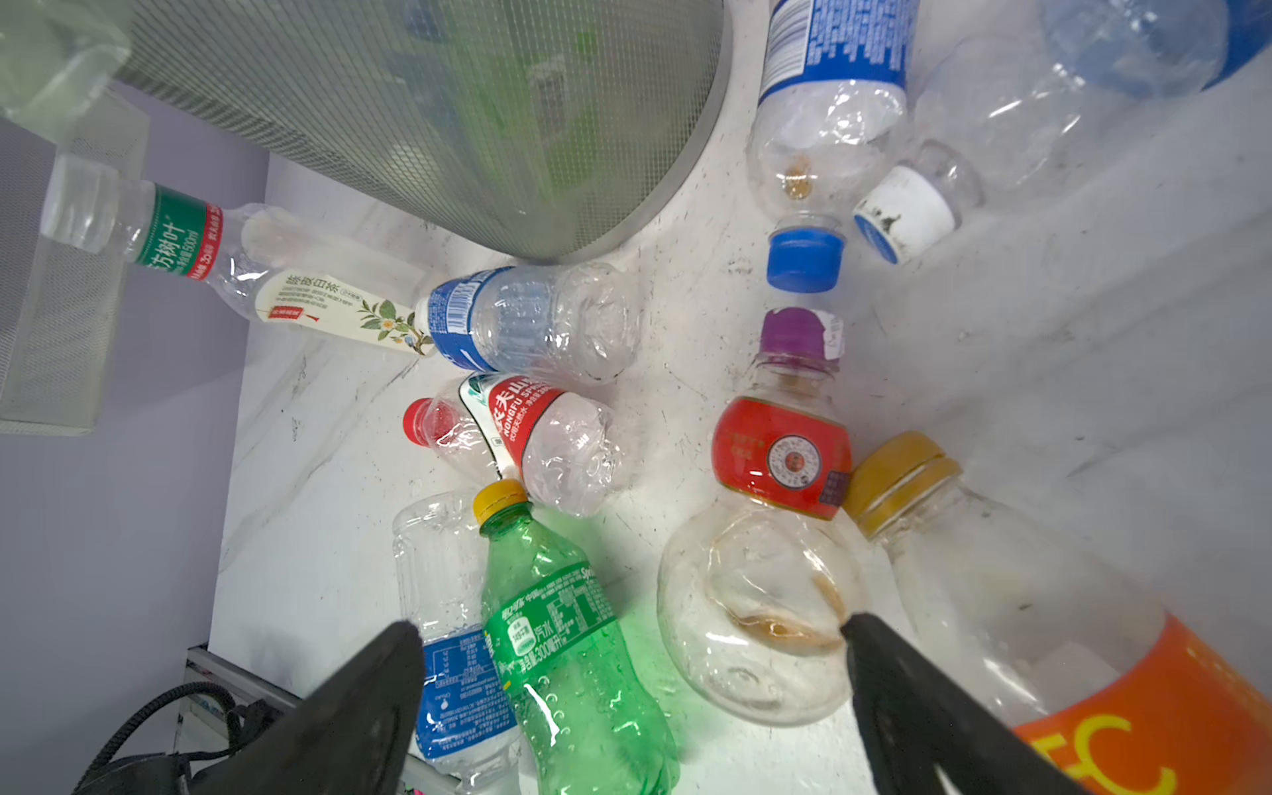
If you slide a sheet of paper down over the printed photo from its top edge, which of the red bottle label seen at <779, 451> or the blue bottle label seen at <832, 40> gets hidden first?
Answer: the blue bottle label
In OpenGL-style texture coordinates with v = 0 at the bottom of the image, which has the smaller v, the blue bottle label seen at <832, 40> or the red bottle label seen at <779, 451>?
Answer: the red bottle label
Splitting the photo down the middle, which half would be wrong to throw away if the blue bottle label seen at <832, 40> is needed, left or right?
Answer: right
